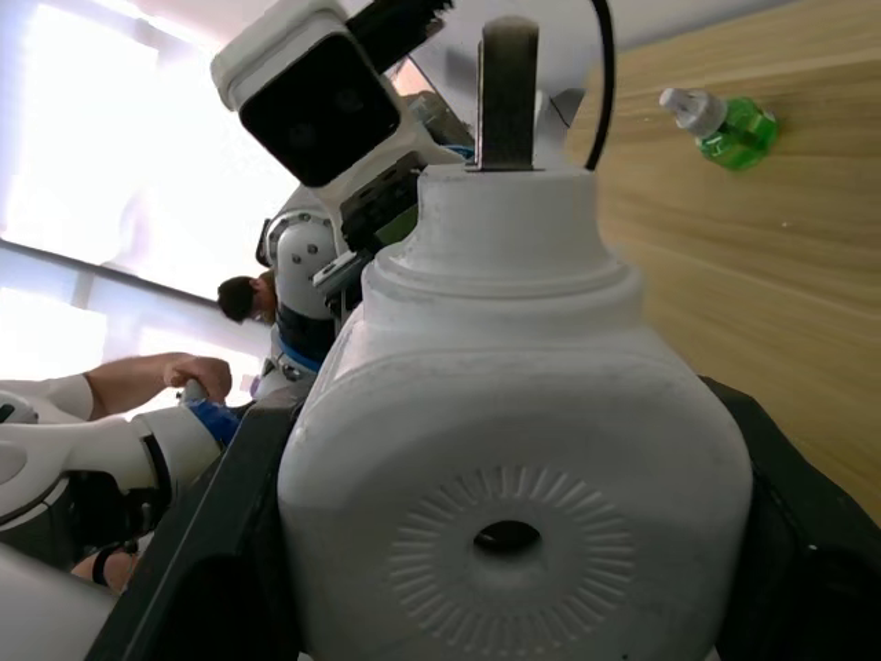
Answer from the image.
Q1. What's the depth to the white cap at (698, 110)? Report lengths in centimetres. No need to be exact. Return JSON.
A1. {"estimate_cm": 36}

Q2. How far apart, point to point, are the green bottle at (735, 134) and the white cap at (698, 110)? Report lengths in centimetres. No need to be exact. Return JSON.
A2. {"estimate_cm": 3}

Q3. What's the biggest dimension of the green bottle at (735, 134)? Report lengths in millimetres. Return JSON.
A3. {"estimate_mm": 80}

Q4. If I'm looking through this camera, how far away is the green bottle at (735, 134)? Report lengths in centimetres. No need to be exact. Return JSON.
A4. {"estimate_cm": 36}

